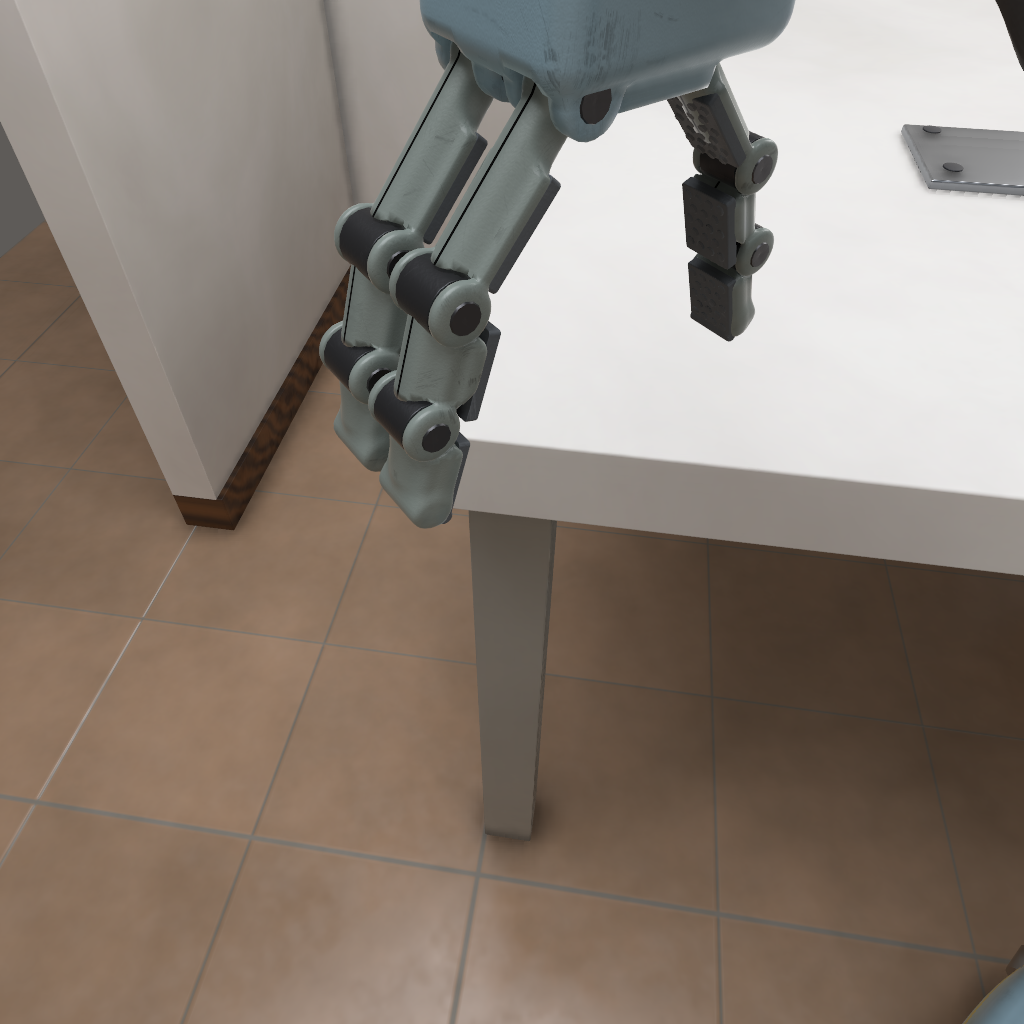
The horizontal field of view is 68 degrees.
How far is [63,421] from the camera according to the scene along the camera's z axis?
60.87 inches

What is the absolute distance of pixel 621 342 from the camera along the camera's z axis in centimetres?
48.0

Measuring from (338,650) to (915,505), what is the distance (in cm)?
94.4

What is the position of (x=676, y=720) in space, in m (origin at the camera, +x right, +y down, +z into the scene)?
(0.239, 0.303, 1.110)

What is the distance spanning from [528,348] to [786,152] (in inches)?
14.86

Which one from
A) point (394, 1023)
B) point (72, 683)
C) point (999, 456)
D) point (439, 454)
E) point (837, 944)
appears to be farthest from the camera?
point (72, 683)

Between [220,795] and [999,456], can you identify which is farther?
[220,795]

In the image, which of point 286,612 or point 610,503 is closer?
point 610,503

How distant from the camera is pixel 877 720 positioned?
3.649 ft

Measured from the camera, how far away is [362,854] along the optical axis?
3.215 ft

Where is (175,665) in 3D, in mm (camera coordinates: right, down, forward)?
(-514, 235, 1166)

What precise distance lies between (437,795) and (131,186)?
889 millimetres

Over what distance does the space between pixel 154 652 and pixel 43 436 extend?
624mm

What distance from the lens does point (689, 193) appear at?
222 mm

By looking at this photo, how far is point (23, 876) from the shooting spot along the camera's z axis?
95.9 centimetres

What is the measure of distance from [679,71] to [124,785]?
114.5 centimetres

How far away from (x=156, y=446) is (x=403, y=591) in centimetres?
45.6

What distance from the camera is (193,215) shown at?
112.3 cm

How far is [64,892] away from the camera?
0.947 m

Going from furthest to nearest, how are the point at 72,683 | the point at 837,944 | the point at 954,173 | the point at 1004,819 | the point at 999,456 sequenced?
the point at 72,683, the point at 1004,819, the point at 837,944, the point at 954,173, the point at 999,456

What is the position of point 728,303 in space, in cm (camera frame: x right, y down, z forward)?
(6.9, -6.7, 24.4)

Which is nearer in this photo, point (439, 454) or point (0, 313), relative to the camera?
point (439, 454)

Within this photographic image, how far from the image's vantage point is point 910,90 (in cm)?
78.3
